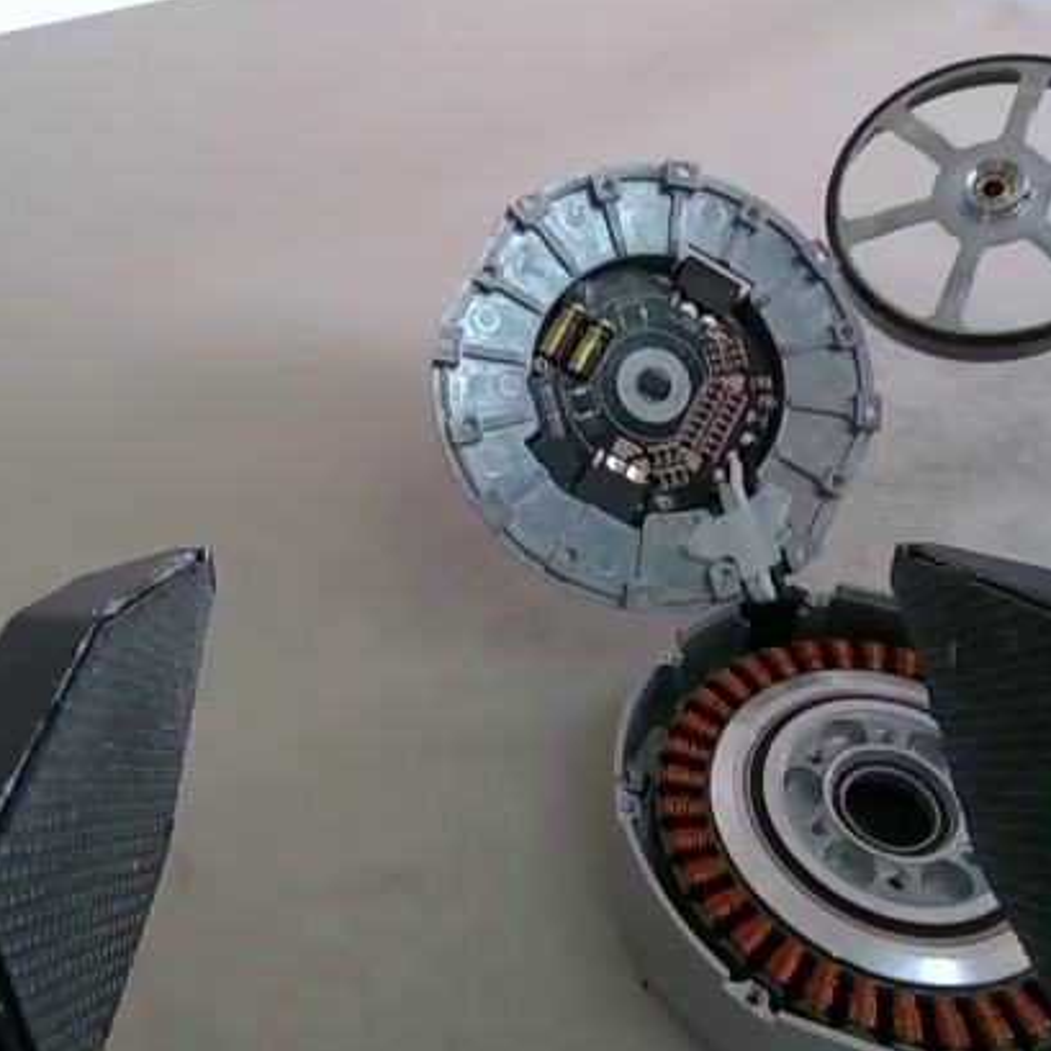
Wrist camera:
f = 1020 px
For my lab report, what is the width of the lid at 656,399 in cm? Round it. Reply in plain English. The lid at 656,399 is approximately 8 cm in width.
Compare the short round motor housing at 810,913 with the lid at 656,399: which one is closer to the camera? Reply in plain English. The short round motor housing at 810,913 and the lid at 656,399 differ in depth, and the closer of them is the short round motor housing.
